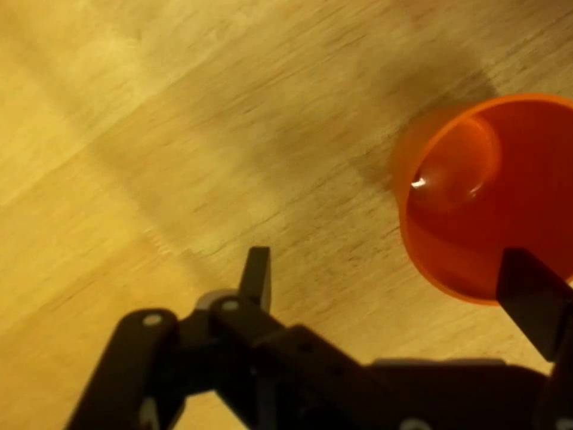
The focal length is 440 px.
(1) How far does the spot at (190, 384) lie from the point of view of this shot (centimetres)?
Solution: roughly 11.4cm
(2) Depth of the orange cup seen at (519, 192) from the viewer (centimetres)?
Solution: roughly 19.6cm
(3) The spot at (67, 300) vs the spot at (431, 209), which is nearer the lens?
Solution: the spot at (431, 209)
